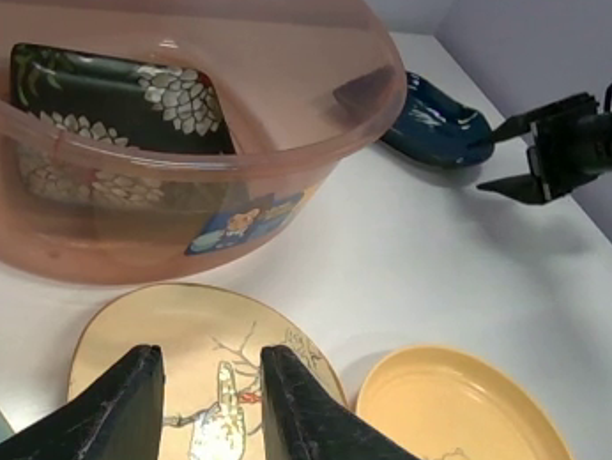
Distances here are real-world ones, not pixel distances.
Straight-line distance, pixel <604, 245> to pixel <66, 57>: 64.6cm.
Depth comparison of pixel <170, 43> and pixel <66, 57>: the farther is pixel <170, 43>.
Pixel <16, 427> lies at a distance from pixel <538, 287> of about 54.5cm.
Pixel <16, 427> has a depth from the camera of 39.9cm.
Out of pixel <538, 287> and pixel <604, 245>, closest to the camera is pixel <538, 287>.
